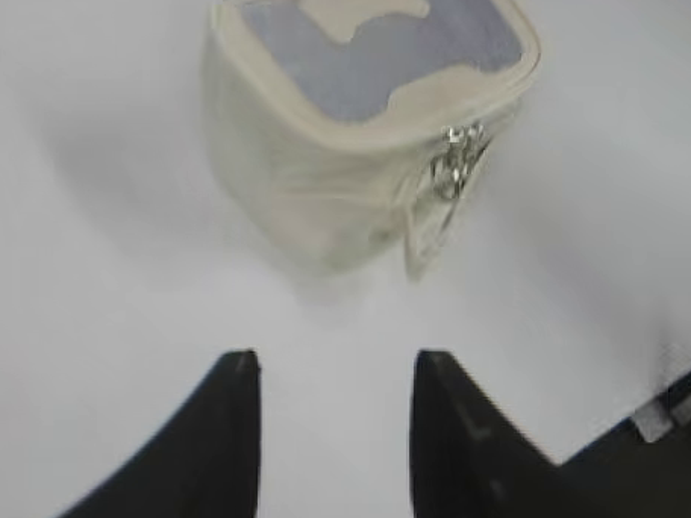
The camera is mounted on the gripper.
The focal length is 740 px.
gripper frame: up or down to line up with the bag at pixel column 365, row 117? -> down
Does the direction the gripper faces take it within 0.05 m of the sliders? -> nope
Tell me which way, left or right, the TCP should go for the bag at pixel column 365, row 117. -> right
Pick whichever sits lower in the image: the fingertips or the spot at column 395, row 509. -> the spot at column 395, row 509
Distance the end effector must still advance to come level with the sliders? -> roughly 0.343 m
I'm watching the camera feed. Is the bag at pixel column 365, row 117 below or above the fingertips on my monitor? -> above
